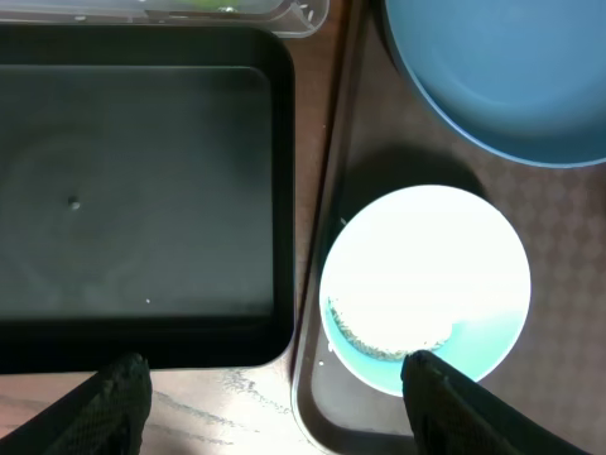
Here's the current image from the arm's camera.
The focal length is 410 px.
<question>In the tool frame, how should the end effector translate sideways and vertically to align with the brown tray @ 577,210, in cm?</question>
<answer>Right by 20.8 cm and down by 3.9 cm</answer>
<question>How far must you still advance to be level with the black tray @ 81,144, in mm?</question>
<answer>Around 179 mm</answer>
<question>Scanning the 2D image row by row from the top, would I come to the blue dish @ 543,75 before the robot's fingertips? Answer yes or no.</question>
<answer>Yes</answer>
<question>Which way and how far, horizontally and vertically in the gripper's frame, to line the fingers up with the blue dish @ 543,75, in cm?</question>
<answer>Right by 17.7 cm and up by 4.5 cm</answer>
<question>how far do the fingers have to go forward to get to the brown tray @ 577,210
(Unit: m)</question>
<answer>Around 0.185 m</answer>
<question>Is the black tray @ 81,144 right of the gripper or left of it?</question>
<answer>Left</answer>
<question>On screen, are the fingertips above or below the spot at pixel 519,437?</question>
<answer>Above</answer>
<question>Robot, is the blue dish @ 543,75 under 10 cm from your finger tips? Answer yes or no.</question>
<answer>No</answer>
